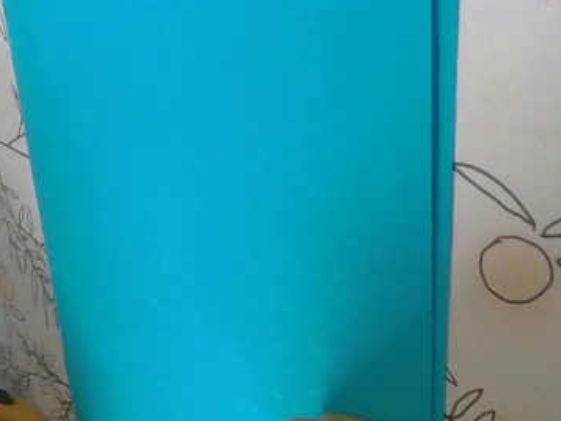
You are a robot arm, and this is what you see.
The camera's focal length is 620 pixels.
depth from camera for the paper at (228, 129)
A. 9 centimetres B. 3 centimetres C. 5 centimetres

A

Could you estimate how far the spot at pixel (313, 95) is from the camera?
A. 4 centimetres B. 16 centimetres C. 8 centimetres

C

Which one is less deep in the scene, the spot at pixel (41, 219) or the spot at pixel (104, 65)?
A. the spot at pixel (41, 219) B. the spot at pixel (104, 65)

B

